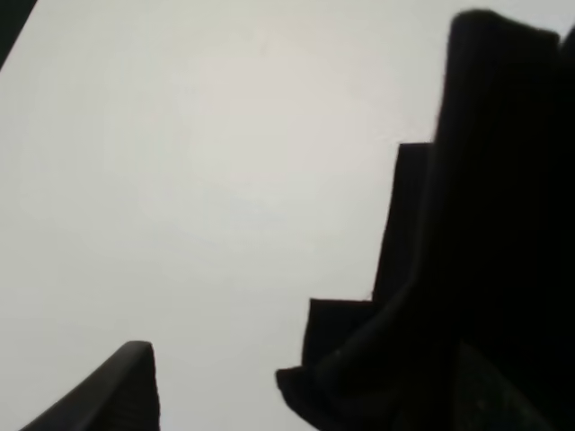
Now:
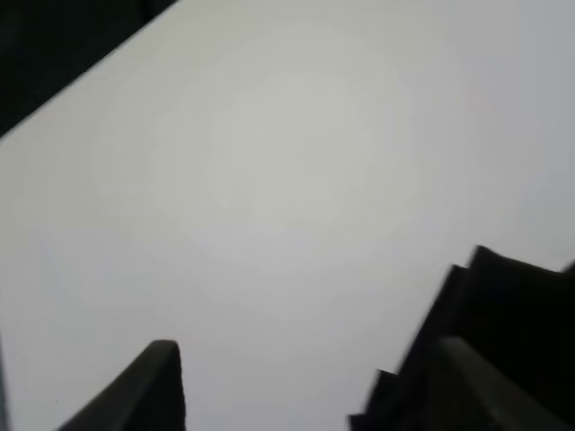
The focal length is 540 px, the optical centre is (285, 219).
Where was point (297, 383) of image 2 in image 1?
[239, 398]
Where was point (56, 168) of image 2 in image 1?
out of view
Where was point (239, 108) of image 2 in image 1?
[111, 93]
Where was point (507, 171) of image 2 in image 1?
[405, 30]
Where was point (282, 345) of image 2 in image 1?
[213, 354]
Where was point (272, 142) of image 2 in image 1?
[150, 116]
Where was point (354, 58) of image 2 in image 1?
out of view
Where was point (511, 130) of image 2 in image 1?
out of view
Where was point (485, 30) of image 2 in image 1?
out of view
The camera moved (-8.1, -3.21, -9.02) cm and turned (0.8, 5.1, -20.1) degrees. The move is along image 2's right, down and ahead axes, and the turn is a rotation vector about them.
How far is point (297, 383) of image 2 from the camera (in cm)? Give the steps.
In image 1: (239, 398)
Lens distortion: small
With the camera's turn undone = (239, 398) rotated by (-0.8, -5.1, 20.1) degrees = (129, 374)
Shift in x = 129 - 297 = -168 px
Pixels from centre = 129 - 285 = -156 px
Depth = (focal length · move right - pixels from centre · move ahead) / shift = (540 · (-8.1) - (-156) · (-9.02)) / (-168) = (-4374 - 1407.12) / (-168) = -5781.12 / (-168) = 34.4 cm
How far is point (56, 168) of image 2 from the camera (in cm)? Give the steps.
In image 1: out of view, so can't triangulate
Depth by eye ≈ 55.6 cm
